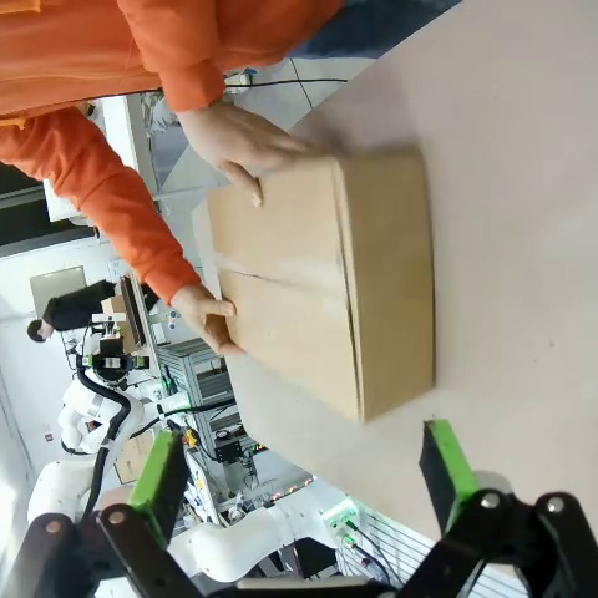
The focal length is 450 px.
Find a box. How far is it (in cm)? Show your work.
Position in the image: (327, 280)
Opposite edges: (303, 163), (355, 417)
Apparent span = √((355 − 303)² + (417 − 163)²) = 259 px
Real span ≈ 25.5 cm
Distance = focal length × real span / apparent span = 450 × 25.5 / 259 = 44.3 cm
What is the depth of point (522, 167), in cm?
31.5
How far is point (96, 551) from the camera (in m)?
0.091
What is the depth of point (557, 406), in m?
0.333
